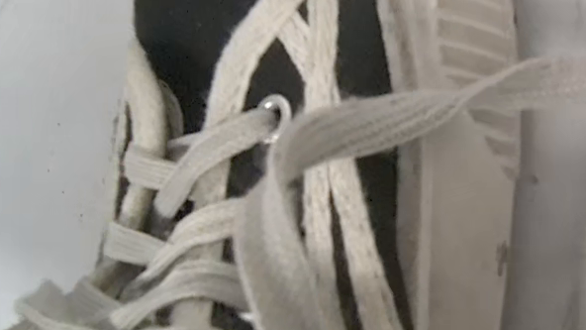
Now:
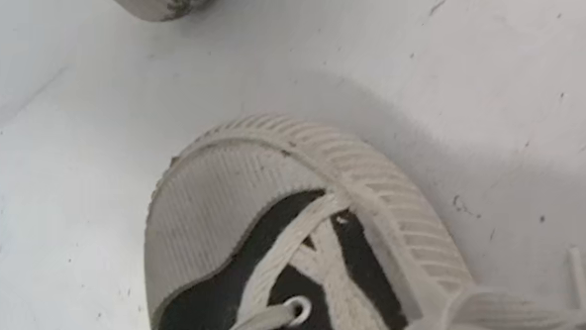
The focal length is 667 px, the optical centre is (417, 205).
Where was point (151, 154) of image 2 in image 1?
[102, 26]
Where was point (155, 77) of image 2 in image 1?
out of view
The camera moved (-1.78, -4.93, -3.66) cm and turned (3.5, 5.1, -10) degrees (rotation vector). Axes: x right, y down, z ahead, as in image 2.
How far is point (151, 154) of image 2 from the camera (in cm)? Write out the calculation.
Same point in image 1: (102, 26)
Lens distortion: small, but non-square pixels can throw off triangulation
Depth: about 28.5 cm
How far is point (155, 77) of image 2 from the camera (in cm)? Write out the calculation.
Same point in image 1: out of view, so can't triangulate
Depth: about 29.5 cm
